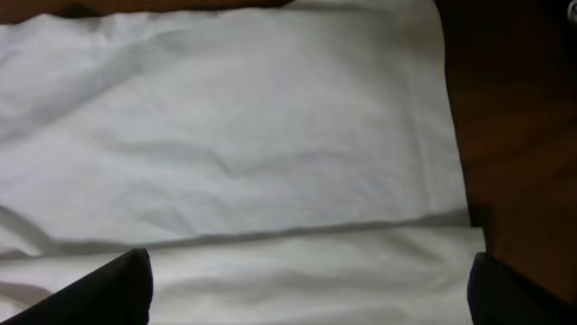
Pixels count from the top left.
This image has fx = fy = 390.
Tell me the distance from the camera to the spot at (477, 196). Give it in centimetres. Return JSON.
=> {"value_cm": 21.1}
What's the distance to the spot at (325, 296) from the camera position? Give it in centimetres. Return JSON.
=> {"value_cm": 23.2}
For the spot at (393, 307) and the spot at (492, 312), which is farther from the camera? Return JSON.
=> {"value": "spot at (393, 307)"}
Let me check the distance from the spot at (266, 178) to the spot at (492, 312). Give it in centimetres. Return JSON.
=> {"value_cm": 16.8}
